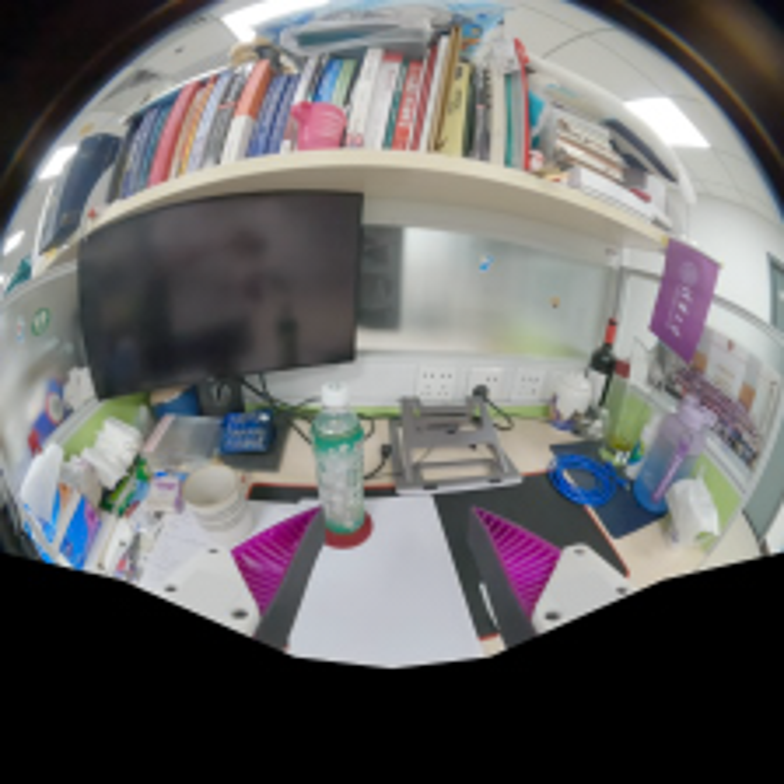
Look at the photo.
Input: Hit the dark monitor sideways toward the farthest side edge of the frame. Which way is that, left or right?
Output: right
Input: If the robot must leave behind whichever item appears nearer the top of the photo, which of the bottle located at (x=337, y=435) or the dark monitor does it take?
Output: the bottle
Input: Imagine arms parked at each side of the frame. Which arm, right or left, would need to stretch more to reach the dark monitor?
Output: right
